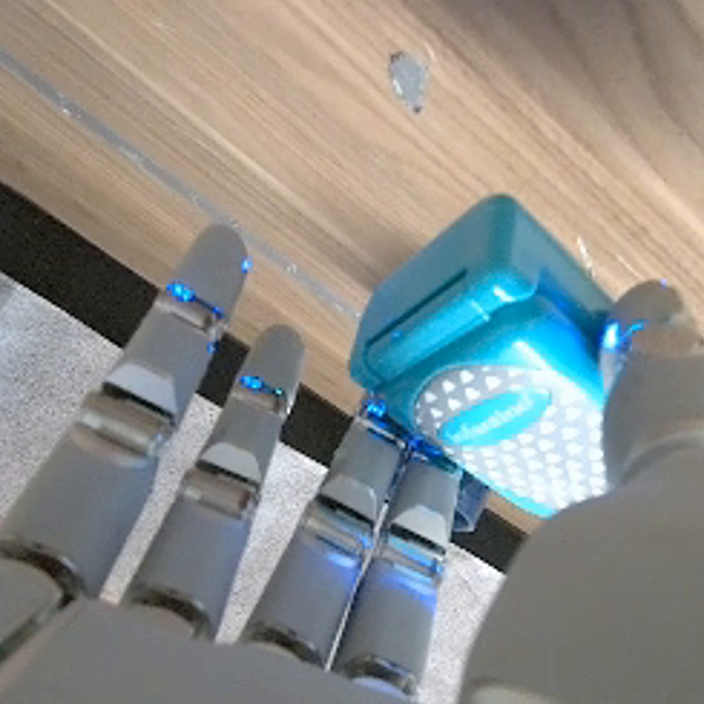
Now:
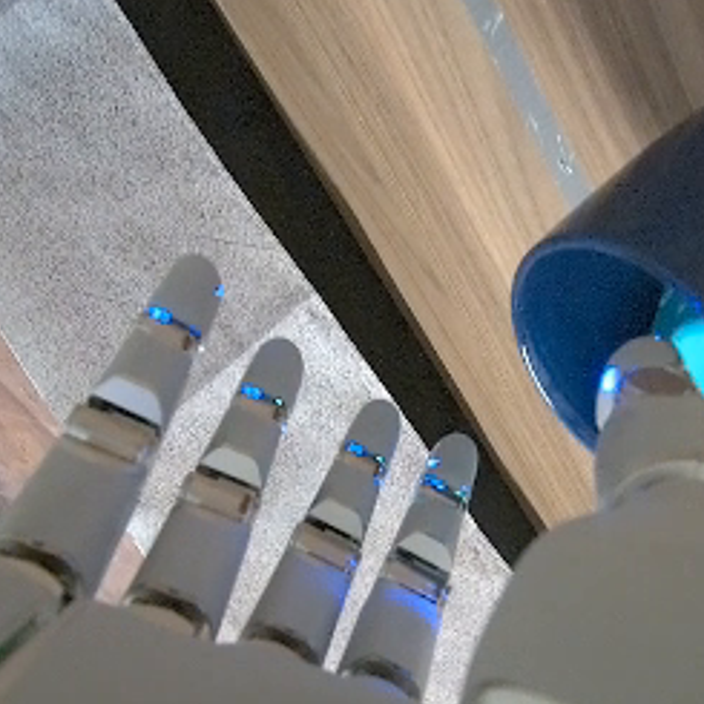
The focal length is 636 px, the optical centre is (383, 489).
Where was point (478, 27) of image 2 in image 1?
[285, 270]
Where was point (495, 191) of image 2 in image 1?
[338, 337]
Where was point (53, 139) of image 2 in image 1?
[40, 409]
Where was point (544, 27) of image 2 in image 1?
[320, 272]
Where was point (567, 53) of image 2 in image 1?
[339, 281]
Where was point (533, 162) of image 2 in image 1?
[350, 324]
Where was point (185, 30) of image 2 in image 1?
[95, 284]
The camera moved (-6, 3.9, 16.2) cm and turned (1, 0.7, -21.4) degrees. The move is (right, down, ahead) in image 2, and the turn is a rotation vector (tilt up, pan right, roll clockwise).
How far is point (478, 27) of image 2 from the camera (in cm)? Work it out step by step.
Match in image 1: (285, 270)
Lens distortion: small, but non-square pixels can throw off triangulation
Depth by eye ~ 27.9 cm
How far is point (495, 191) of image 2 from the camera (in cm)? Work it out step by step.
Match in image 1: (338, 337)
Lens distortion: small, but non-square pixels can throw off triangulation
Depth by eye ~ 34.0 cm
